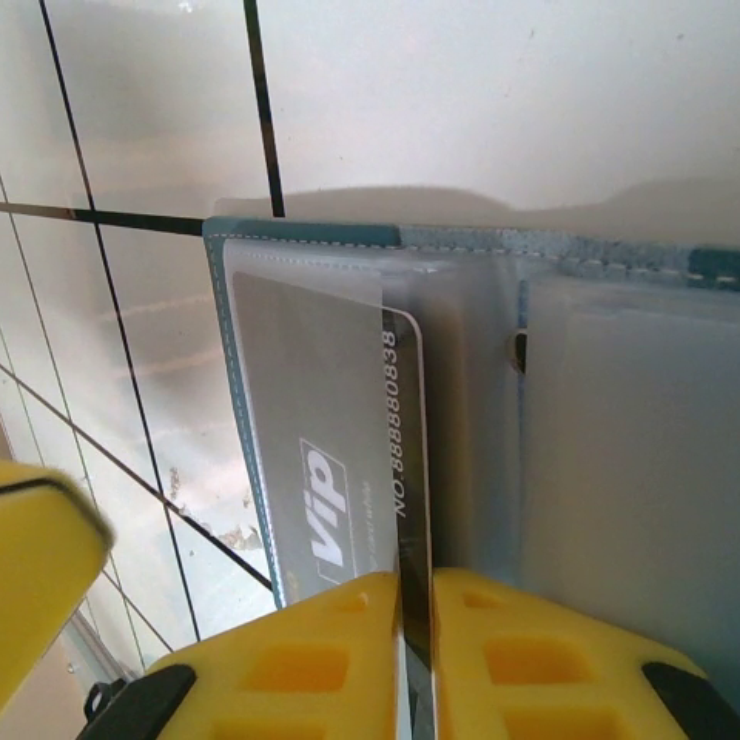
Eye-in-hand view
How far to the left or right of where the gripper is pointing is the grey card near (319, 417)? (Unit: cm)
left 1.6
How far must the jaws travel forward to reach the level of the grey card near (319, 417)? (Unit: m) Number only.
0.018
